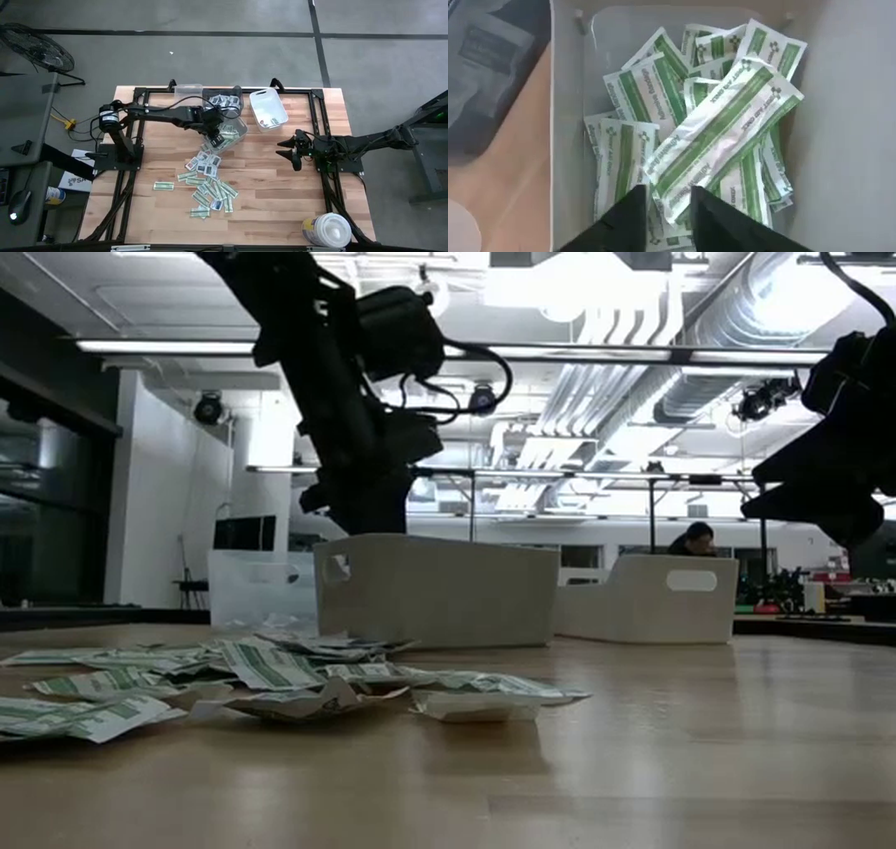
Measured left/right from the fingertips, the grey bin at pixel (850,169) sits 8 centimetres right.
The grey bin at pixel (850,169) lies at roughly 12 centimetres from the camera.
